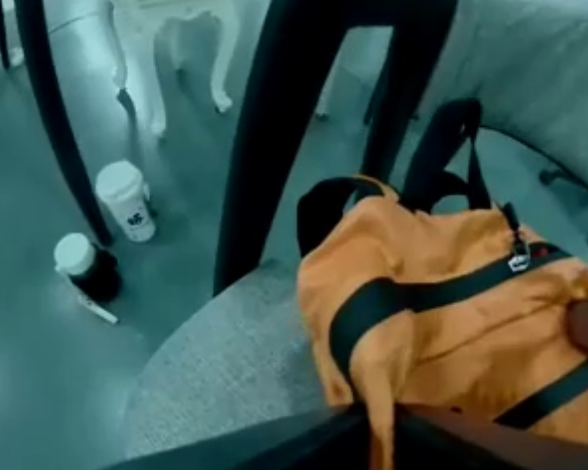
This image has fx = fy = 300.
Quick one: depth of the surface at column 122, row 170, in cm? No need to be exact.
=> 57 centimetres
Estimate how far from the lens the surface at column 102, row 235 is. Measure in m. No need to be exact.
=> 0.66 metres
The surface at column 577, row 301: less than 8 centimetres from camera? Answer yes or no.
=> no
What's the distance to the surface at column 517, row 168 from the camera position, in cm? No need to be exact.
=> 111 centimetres
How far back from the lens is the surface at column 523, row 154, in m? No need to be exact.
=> 1.19 metres
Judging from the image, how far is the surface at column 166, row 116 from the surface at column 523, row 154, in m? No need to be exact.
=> 1.53 metres
